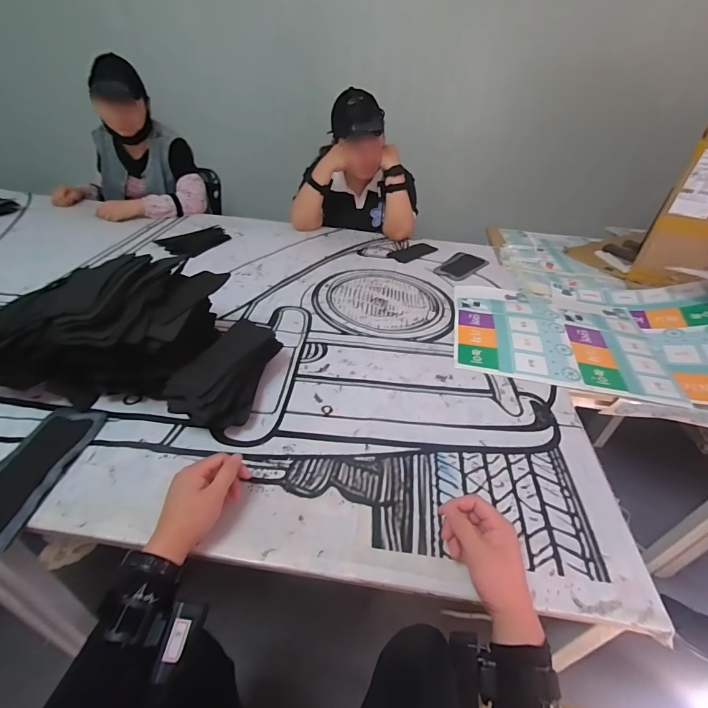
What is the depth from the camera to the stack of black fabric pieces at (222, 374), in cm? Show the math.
Edge pixels: (247, 319), (198, 425)
Physical size across the line of sight ≈ 20.6 cm
Size in pixels = √((247 - 198)² + (425 - 319)²) = 117 px
Focal length ≈ 370 px
Distance = focal length × physical size / size in pixels = 370 × 20.6 / 117 = 65.1 cm
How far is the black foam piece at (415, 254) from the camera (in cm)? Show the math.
Edge pixels: (390, 258), (432, 246)
Physical size across the line of sight ≈ 15.1 cm
Size in pixels = √((432 - 390)² + (258 - 246)²) = 44 px
Distance = focal length × physical size / size in pixels = 370 × 15.1 / 44 = 127.0 cm
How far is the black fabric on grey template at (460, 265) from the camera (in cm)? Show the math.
Edge pixels: (433, 272), (488, 262)
Physical size across the line of sight ≈ 17.9 cm
Size in pixels = √((488 - 433)² + (272 - 262)²) = 56 px
Distance = focal length × physical size / size in pixels = 370 × 17.9 / 56 = 118.3 cm
